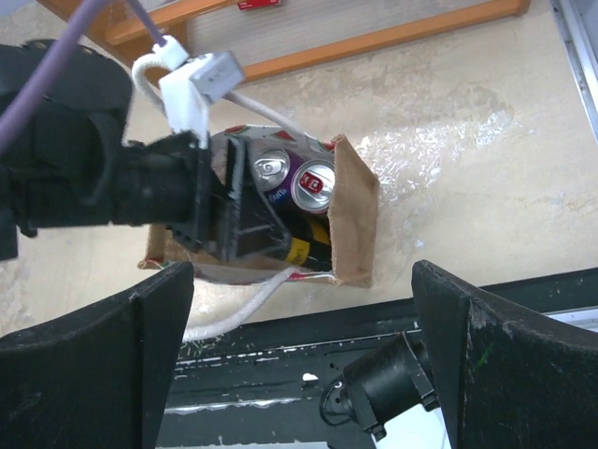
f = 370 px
Between the surface at (208, 240) and the surface at (548, 51), the more distant from the lens is the surface at (548, 51).
The distance from the camera to the surface at (26, 120) comes out to 0.174 metres.
The depth of the surface at (35, 15) is 0.731 metres.
The distance from the surface at (295, 147) to the surface at (183, 27) is 0.400 metres.
Looking through the camera, the surface at (406, 351) is about 0.306 metres away.
Relative to the camera, the surface at (183, 27) sits at a depth of 0.593 metres.
Between the surface at (35, 15) and the surface at (26, 120), the distance is 0.788 metres.
